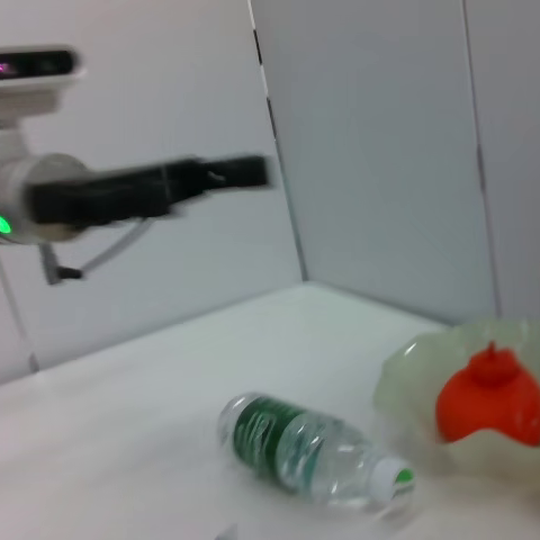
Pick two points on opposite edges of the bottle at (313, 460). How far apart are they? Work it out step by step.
Real size ≈ 6.0 cm
Edge pixels: (298, 493), (333, 418)
Apparent size = √((333 − 298)² + (493 − 418)²) = 83 px
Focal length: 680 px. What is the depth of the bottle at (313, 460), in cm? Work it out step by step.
Depth = focal length × real size ÷ apparent size = 680 × 6.0 ÷ 83 = 49.2 cm
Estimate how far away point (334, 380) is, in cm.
71.6
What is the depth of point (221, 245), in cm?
99.4
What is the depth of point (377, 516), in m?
0.490
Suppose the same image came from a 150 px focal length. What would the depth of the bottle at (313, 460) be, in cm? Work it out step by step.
Depth = focal length × real size ÷ apparent size = 150 × 6.0 ÷ 83 = 10.8 cm
